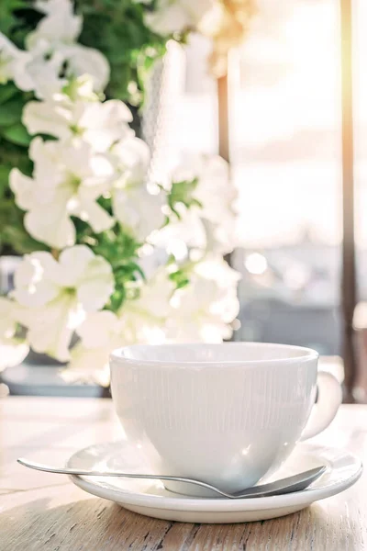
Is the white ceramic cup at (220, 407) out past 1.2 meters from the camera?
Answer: No.
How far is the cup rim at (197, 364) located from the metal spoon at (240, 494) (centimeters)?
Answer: They're about 6.9 centimeters apart.
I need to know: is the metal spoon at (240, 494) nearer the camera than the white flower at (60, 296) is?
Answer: Yes.
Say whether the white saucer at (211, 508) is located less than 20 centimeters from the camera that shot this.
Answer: No.
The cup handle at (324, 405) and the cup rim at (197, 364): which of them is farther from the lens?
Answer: The cup handle is the more distant one.
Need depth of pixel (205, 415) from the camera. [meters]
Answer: Roughly 0.466 meters from the viewpoint.
